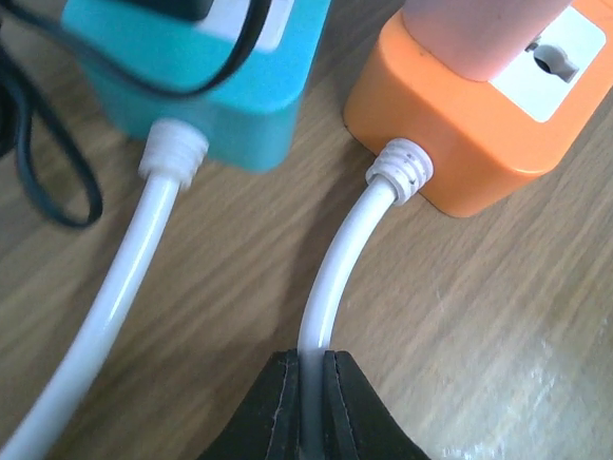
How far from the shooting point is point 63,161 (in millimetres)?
102

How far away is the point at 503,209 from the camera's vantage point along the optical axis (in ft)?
0.390

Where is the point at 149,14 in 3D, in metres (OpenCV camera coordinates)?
(-0.030, -0.041, 0.079)

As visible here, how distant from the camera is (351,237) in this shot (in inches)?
3.86

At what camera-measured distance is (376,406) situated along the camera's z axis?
6.8cm

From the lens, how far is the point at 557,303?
0.115 meters

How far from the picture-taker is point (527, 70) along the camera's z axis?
90mm

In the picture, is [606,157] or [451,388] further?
[606,157]

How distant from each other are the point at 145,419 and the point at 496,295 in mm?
94

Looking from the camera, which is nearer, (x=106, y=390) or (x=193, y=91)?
(x=193, y=91)

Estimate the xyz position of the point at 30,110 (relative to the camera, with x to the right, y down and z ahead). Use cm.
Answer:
(-5.0, -2.2, 7.4)

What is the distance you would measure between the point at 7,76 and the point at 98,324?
0.049 meters

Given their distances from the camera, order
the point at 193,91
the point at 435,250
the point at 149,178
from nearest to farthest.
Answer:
the point at 193,91, the point at 149,178, the point at 435,250

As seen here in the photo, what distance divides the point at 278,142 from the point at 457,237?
56 millimetres

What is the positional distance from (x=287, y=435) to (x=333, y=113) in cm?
8.4

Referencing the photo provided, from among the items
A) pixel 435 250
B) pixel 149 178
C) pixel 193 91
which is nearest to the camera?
pixel 193 91

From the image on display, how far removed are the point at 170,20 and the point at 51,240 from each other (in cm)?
5.8

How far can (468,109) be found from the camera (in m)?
0.086

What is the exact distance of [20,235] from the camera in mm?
97

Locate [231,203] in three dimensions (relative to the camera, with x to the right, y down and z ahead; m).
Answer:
(-0.019, -0.007, 0.107)

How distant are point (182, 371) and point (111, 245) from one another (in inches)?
1.36

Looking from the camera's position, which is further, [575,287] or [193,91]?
[575,287]

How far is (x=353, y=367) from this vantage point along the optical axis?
0.274ft
